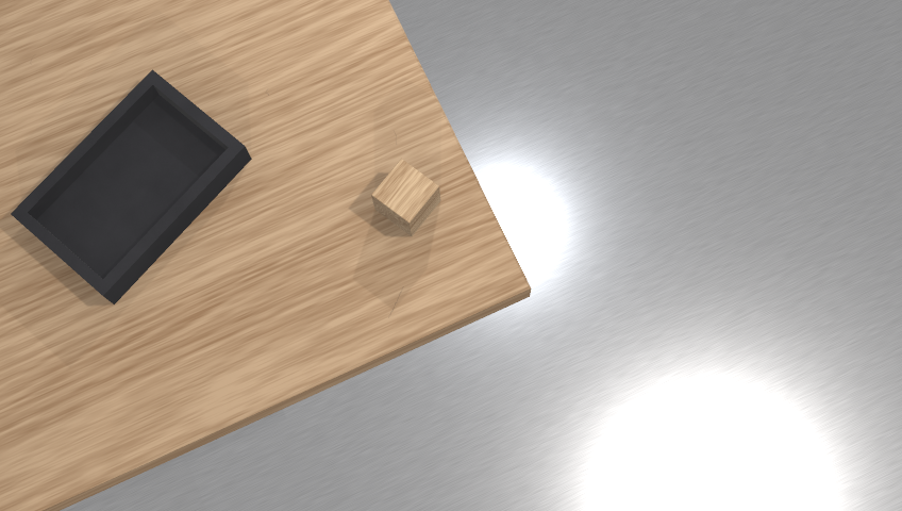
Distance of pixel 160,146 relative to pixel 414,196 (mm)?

205

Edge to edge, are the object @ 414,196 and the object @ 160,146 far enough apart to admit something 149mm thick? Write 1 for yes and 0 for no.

0

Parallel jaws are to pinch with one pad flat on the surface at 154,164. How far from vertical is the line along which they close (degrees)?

0

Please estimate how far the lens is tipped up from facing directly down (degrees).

16

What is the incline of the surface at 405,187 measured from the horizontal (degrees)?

0

